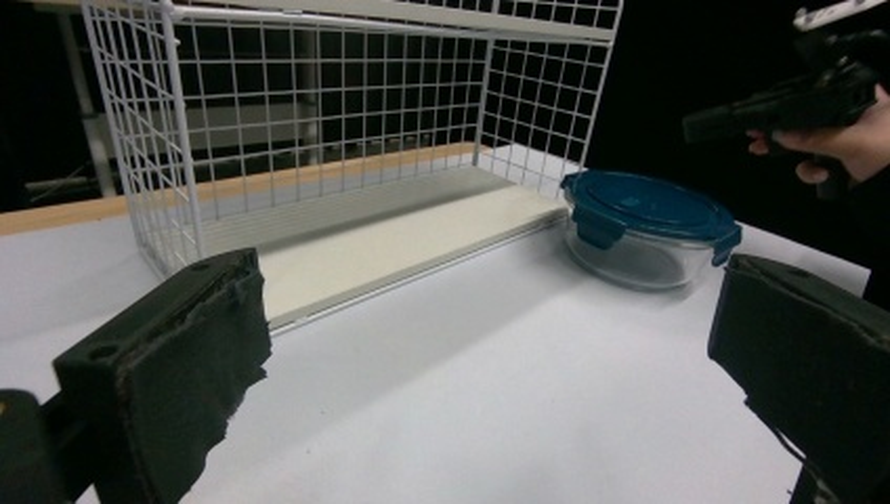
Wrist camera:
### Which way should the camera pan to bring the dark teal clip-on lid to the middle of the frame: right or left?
right

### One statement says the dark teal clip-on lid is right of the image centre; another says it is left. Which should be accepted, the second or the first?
the first

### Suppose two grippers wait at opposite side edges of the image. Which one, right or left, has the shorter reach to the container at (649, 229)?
right

